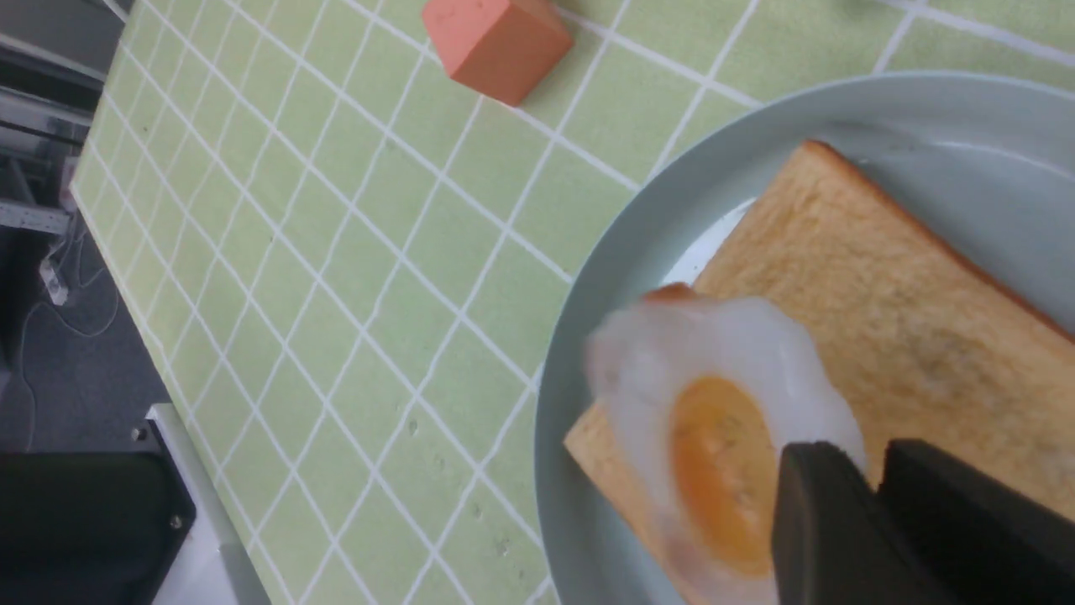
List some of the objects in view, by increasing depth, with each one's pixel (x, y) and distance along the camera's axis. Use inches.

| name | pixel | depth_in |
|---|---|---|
| toasted bread slice | [918, 341] | 7.0 |
| light blue plate | [987, 164] | 7.3 |
| orange block | [500, 49] | 10.7 |

